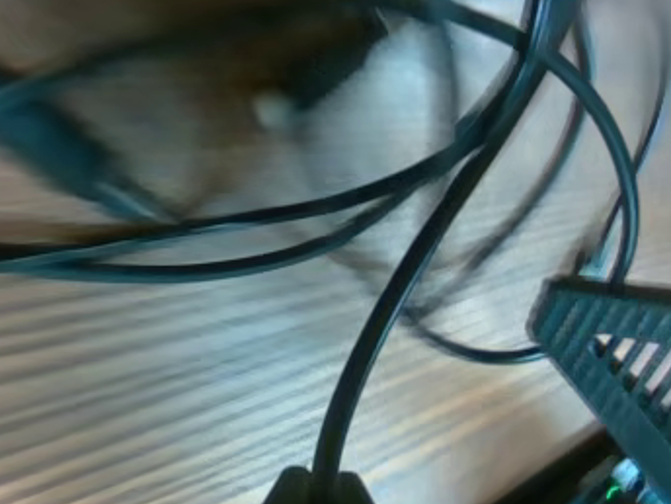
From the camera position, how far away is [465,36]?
0.560 feet

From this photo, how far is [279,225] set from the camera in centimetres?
16.0

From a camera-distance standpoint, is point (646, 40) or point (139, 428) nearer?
point (139, 428)

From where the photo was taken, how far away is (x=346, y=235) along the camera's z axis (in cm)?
17.8

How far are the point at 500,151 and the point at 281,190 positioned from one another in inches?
3.41

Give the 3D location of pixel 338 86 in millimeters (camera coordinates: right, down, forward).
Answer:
(1, -39, 151)

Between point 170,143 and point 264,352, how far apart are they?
73 mm

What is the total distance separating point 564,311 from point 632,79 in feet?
0.452

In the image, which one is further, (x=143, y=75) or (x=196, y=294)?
(x=196, y=294)

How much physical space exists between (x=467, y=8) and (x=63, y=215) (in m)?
0.112

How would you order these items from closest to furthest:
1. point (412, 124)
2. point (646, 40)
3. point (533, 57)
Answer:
point (412, 124), point (533, 57), point (646, 40)

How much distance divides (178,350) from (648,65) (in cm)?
20.4

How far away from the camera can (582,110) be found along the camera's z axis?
0.229m

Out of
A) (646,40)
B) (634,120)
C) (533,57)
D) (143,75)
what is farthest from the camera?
(634,120)

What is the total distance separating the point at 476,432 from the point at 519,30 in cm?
20.3

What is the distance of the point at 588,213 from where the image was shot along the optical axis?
27.2cm

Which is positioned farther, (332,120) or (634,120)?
(634,120)

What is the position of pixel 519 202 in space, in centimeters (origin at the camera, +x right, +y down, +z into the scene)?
(6.7, -1.8, 23.1)

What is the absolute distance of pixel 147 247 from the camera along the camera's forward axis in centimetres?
13.8

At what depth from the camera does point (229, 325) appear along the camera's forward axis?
6.50 inches

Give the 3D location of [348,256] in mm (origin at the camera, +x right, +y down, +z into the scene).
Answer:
(4, 2, 183)

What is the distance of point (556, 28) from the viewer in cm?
19.5

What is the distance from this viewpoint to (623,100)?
0.244 metres
